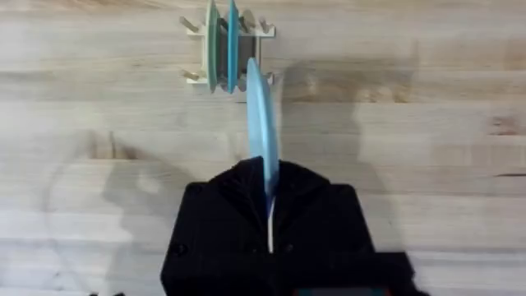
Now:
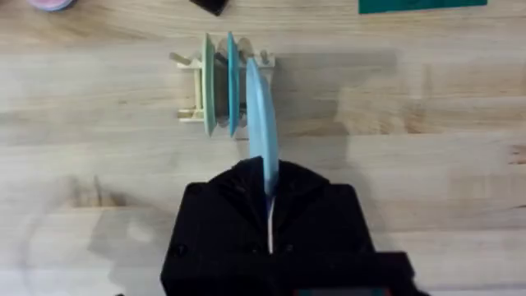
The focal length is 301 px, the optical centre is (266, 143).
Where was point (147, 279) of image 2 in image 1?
[154, 230]
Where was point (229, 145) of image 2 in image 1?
[231, 108]
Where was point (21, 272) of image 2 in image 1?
[44, 215]
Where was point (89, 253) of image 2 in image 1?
[102, 200]
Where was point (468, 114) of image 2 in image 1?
[452, 86]
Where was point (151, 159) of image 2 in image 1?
[160, 118]
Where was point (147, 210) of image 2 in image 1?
[155, 164]
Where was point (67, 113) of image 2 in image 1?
[88, 74]
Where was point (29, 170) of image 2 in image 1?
[54, 124]
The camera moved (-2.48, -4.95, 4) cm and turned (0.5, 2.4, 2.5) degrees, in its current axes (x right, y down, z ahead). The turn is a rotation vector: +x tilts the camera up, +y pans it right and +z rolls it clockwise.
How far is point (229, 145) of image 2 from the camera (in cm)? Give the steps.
In image 1: (231, 108)
Lens distortion: small
Corrected for the turn = (231, 108) rotated by (-0.5, -2.4, -2.5) degrees = (217, 112)
Disparity in y = 112 - 145 = -33 px
Pixels from centre = 112 - 143 = -31 px
Depth = (focal length * move down - pixels from centre * move ahead) / disparity = (301 * (-4.95) - (-31) * 4) / (-33) = (-1489.95 - (-124)) / (-33) = -1365.95 / (-33) = 41.4 cm
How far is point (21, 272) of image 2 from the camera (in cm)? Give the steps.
In image 1: (44, 215)
Lens distortion: small
Corrected for the turn = (44, 215) rotated by (-0.5, -2.4, -2.5) degrees = (27, 230)
Disparity in y = 230 - 272 = -42 px
Pixels from centre = 230 - 143 = 87 px
Depth = (focal length * move down - pixels from centre * move ahead) / disparity = (301 * (-4.95) - 87 * 4) / (-42) = (-1489.95 - 348) / (-42) = -1837.95 / (-42) = 43.8 cm
